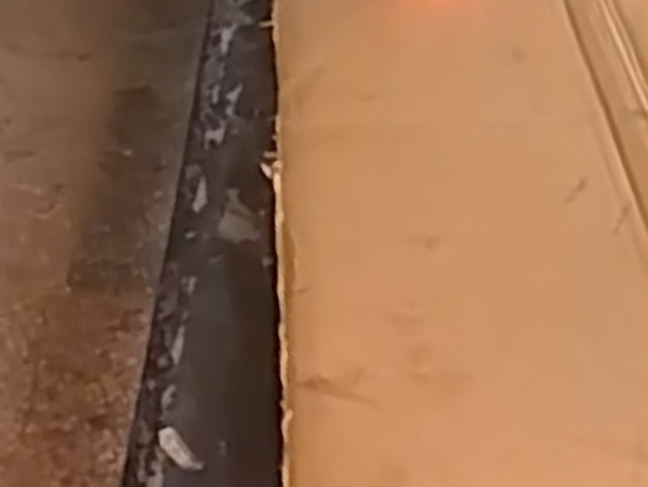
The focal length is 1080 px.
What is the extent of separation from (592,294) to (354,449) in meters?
0.129

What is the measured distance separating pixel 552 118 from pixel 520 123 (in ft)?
0.057

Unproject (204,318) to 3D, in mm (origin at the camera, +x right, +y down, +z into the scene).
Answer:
(-50, 31, 451)

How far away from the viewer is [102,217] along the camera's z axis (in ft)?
5.363

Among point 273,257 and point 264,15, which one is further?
point 264,15

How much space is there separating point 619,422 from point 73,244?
4.280 feet

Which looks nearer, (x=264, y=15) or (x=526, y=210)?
(x=526, y=210)

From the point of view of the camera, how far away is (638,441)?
1.311ft

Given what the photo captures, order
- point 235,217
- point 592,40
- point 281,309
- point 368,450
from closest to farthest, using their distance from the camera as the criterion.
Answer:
point 368,450 < point 281,309 < point 235,217 < point 592,40

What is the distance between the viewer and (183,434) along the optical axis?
1.346 feet

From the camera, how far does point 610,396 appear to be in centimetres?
41.4

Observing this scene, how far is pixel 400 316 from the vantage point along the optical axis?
1.439 feet

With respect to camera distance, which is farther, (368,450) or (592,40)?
(592,40)

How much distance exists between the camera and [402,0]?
0.615m

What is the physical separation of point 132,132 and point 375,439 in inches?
56.71

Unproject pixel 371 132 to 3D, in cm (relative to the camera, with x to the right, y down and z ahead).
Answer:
(2.3, -5.4, 52.6)

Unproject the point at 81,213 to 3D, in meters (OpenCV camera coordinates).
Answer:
(-0.368, -0.046, 1.654)

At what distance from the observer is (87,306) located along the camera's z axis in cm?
151.8

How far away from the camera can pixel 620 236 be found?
47.8 cm

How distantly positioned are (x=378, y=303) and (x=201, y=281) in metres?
0.078

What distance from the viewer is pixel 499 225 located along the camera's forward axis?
1.567 feet

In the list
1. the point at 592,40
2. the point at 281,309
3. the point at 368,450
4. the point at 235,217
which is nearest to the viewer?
the point at 368,450

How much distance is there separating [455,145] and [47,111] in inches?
56.47
